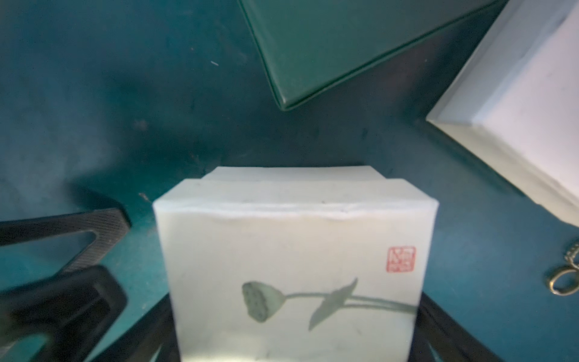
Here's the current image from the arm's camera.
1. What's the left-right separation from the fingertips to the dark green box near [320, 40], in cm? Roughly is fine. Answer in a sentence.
For the fingers to line up with the dark green box near [320, 40], the hand should shift 1cm to the right.
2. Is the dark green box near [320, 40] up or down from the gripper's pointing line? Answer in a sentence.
To aim directly at the dark green box near [320, 40], the end effector must shift, in its own frame, up.
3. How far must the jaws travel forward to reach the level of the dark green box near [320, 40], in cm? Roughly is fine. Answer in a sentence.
The dark green box near [320, 40] lies ahead of the gripper tips, along the gripper axis, by 2cm.
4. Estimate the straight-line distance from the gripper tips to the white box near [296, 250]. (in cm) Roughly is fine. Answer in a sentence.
The separation between the fingertips and the white box near [296, 250] measures 4cm.
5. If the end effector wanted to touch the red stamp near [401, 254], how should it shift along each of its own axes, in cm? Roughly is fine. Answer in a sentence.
In the end effector's own frame, reaching the red stamp near [401, 254] takes a move of 4cm to the right, 3cm up and 1cm back.
